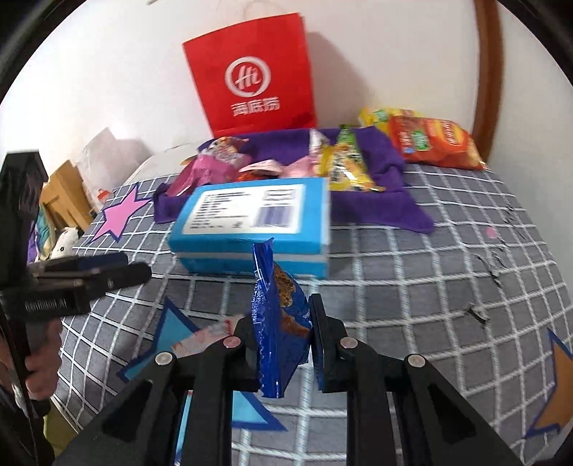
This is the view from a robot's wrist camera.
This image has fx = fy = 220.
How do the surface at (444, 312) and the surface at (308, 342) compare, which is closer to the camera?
The surface at (308, 342)
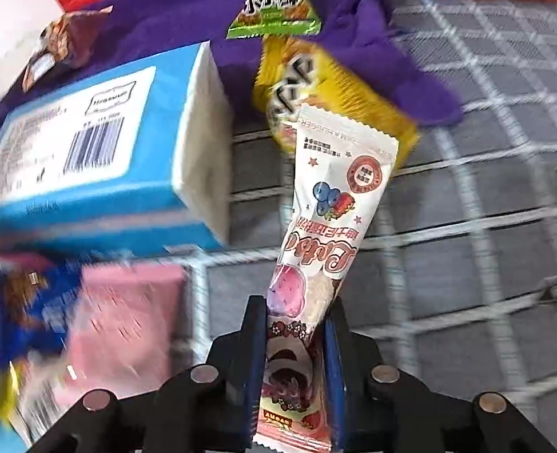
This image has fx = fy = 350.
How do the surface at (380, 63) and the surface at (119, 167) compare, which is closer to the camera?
The surface at (119, 167)
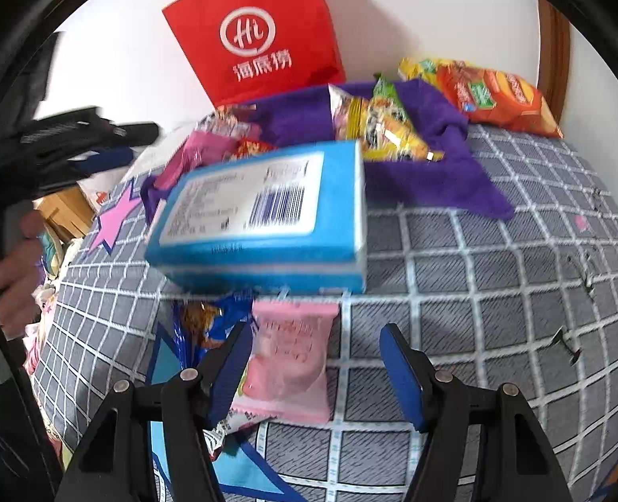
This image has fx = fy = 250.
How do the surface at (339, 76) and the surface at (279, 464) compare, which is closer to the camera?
The surface at (279, 464)
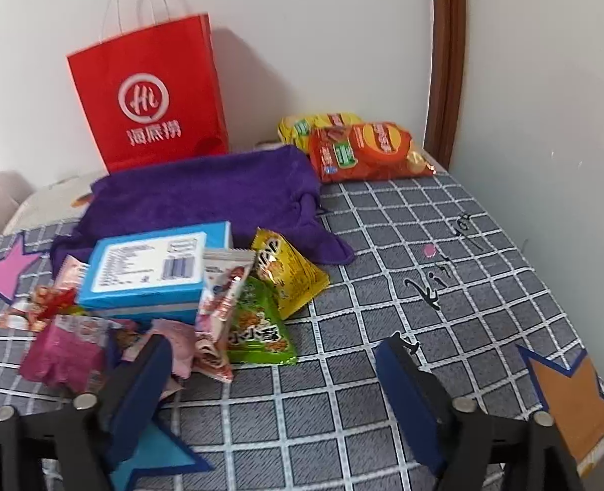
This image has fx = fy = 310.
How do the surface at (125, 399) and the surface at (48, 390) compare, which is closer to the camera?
The surface at (125, 399)
